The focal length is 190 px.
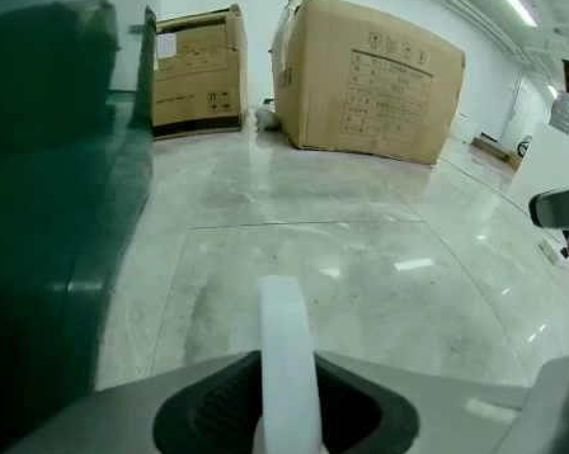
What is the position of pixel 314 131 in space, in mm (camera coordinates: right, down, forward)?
(89, -291, 560)

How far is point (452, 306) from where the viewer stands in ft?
0.57

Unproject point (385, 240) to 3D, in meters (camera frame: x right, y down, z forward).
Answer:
(0.148, 0.016, 0.264)

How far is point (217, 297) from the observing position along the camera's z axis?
0.18m

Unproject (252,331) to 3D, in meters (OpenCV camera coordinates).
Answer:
(-0.028, 0.091, 0.150)

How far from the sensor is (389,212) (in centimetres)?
32.9

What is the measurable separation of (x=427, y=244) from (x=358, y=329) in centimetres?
20.3

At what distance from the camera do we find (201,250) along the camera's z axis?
0.23 m

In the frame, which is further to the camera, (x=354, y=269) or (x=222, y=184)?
(x=222, y=184)

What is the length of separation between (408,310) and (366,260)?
78 mm

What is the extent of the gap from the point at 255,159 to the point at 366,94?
372 millimetres

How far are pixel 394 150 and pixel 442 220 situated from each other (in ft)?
1.23

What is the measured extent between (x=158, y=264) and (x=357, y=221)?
29.0 cm

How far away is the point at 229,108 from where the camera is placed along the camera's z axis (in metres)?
0.78

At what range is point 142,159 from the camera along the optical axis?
287 mm

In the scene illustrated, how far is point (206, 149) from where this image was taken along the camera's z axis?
60.1cm

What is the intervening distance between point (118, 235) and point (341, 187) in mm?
389

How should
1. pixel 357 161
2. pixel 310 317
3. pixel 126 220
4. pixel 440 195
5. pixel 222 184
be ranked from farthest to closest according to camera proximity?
1. pixel 357 161
2. pixel 440 195
3. pixel 222 184
4. pixel 126 220
5. pixel 310 317

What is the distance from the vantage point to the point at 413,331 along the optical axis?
0.15m

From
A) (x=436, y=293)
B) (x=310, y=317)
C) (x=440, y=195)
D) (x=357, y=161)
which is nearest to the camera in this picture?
(x=310, y=317)

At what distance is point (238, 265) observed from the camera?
211 millimetres

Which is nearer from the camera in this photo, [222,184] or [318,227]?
[318,227]

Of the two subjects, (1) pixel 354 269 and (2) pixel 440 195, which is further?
(2) pixel 440 195
